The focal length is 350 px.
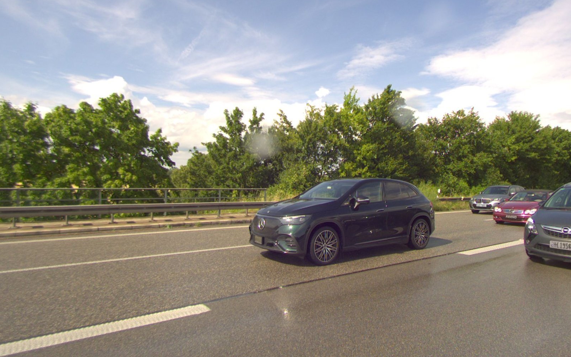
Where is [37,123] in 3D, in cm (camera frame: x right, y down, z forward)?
(-1150, -246, 1695)

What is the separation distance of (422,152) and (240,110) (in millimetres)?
17424

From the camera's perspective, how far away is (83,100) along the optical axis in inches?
770

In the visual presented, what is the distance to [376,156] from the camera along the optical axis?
24930 mm

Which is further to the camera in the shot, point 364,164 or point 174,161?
point 364,164

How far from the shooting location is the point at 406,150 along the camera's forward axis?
101 ft

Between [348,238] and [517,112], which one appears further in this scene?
[517,112]

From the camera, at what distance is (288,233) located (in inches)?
254

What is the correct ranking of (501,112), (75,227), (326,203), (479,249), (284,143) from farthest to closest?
(501,112), (284,143), (75,227), (479,249), (326,203)

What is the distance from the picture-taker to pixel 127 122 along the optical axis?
19372 mm

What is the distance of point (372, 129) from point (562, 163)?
38020mm

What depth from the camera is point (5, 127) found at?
650 inches

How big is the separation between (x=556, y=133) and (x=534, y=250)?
164 feet

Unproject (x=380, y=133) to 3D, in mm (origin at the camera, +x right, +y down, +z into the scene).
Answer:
(6979, -3187, 25526)

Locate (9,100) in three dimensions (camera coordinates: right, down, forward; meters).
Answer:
(-12.56, -3.41, 16.71)

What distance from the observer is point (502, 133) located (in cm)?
3490

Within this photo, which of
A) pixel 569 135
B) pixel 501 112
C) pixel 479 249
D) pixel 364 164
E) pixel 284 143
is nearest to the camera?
pixel 479 249

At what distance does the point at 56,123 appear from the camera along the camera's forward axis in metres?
18.0

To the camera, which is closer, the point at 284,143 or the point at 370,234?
the point at 370,234

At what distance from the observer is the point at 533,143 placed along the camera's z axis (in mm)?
37619

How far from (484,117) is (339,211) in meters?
36.4

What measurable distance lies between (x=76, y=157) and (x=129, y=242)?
1091cm

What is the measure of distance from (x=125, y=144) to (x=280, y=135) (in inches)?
394
